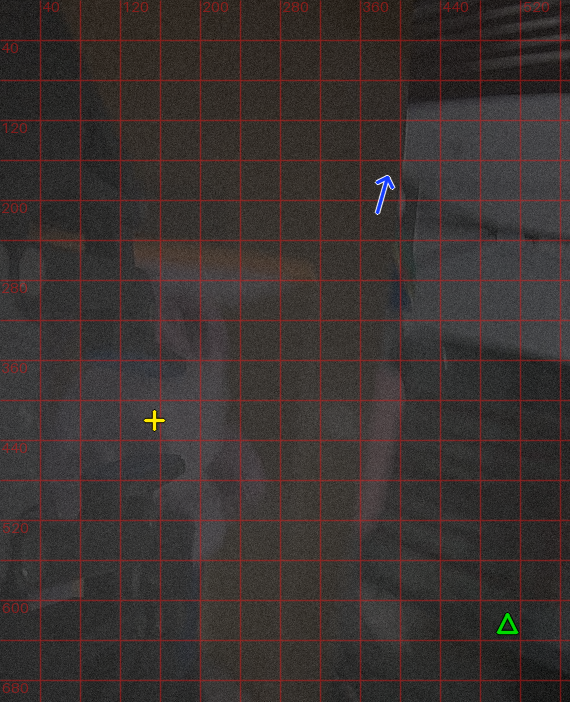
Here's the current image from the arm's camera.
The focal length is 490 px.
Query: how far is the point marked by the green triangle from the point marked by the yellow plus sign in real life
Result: 2104 millimetres
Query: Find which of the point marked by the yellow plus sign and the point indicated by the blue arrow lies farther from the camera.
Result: the point indicated by the blue arrow
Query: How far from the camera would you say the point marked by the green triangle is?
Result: 1656 millimetres
